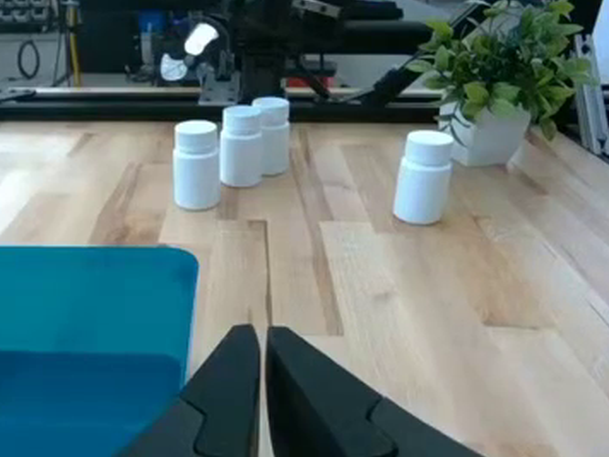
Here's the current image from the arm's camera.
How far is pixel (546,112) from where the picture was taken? 566 mm
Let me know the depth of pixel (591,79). 606 mm
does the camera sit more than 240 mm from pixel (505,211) yep
